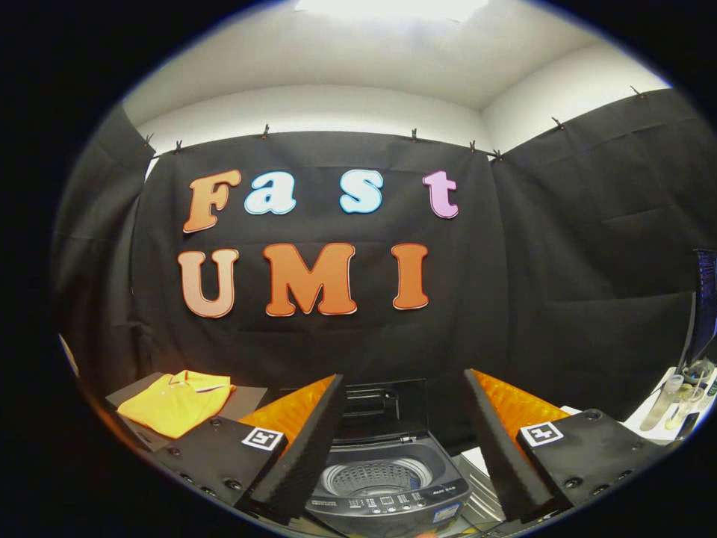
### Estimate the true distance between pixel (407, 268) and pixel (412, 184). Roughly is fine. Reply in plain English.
The distance of pixel (407, 268) from pixel (412, 184) is about 50 cm.

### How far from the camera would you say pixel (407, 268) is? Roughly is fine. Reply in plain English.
Measured from the camera, pixel (407, 268) is 105 cm away.

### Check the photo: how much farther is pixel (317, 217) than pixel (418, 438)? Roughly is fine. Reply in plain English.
In this image, pixel (317, 217) is behind pixel (418, 438) by roughly 52 cm.

